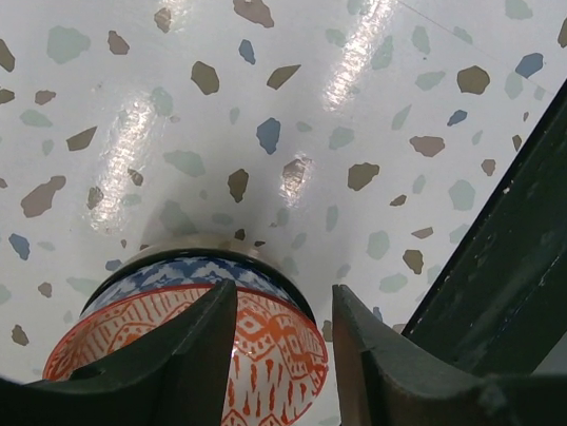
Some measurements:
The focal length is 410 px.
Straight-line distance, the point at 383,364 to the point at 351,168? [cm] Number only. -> 16.4
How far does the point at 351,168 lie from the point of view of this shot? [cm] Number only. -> 22.9
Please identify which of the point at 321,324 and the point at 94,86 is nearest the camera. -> point at 94,86
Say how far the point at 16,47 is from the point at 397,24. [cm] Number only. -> 18.0
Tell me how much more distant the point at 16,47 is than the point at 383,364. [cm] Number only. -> 11.9
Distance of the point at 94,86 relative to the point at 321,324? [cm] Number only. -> 19.0
